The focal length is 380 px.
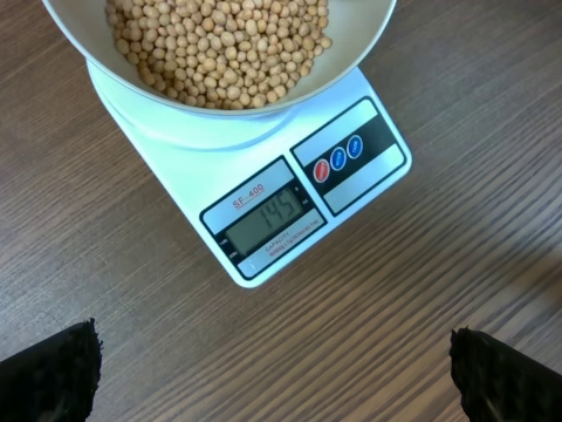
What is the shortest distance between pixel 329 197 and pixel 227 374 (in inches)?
5.56

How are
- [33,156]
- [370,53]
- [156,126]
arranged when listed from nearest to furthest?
[156,126], [33,156], [370,53]

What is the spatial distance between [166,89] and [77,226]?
4.43 inches

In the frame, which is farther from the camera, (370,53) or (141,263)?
(370,53)

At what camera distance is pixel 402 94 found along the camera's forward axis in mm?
285

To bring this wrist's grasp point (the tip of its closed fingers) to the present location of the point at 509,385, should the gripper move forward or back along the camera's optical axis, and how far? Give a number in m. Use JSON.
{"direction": "back", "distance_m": 0.019}

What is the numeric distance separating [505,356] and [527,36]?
0.318 metres

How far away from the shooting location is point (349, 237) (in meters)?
0.277

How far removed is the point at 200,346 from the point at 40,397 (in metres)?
0.195

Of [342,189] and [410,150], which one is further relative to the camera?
[410,150]

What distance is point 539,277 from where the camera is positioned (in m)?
0.297

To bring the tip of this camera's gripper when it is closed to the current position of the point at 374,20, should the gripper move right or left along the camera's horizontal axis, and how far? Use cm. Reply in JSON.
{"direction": "right", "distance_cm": 4.7}

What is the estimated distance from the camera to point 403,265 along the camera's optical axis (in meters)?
0.282

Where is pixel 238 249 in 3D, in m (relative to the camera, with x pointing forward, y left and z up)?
(0.249, 0.028, -0.025)

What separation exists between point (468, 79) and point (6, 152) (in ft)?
1.101

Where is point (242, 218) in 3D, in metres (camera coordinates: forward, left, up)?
(0.248, 0.025, -0.005)

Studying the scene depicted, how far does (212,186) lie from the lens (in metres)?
0.242

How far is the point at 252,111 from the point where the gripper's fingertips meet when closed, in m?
0.106

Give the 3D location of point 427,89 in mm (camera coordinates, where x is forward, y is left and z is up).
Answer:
(288, -112, 93)

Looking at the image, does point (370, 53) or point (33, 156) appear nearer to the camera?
point (33, 156)

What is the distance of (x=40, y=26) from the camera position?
0.829 feet

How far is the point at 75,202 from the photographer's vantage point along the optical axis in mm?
253

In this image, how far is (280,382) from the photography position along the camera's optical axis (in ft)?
0.879

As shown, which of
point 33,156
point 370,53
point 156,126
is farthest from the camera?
point 370,53

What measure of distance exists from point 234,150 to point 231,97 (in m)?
0.037

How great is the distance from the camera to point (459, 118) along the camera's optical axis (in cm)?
29.1

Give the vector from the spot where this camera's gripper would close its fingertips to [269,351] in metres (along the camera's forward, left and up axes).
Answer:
(0.172, 0.008, -0.065)
